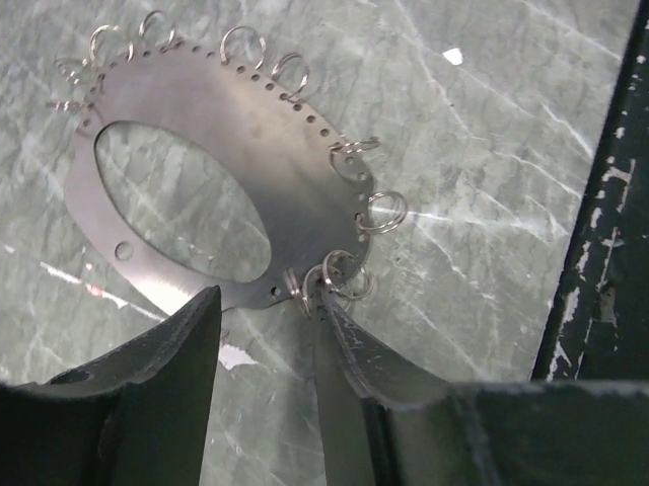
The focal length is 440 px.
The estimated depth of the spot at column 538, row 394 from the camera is 3.5cm.
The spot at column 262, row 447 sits 17.1cm from the camera.
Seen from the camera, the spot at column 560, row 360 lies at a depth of 17.7cm.
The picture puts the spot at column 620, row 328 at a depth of 18.0cm.
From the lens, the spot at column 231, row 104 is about 21.7cm away.
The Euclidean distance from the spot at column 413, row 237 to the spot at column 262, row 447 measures 10.7cm.
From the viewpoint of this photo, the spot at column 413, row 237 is 19.5cm away.
